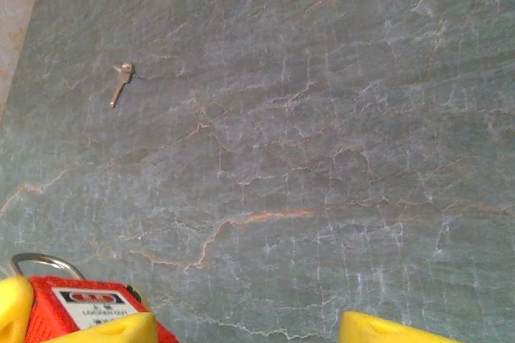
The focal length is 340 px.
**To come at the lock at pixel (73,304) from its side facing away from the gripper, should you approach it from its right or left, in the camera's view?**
left

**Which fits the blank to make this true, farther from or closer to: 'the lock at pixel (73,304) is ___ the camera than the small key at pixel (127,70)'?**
closer to

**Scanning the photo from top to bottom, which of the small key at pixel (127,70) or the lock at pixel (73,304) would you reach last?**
the lock

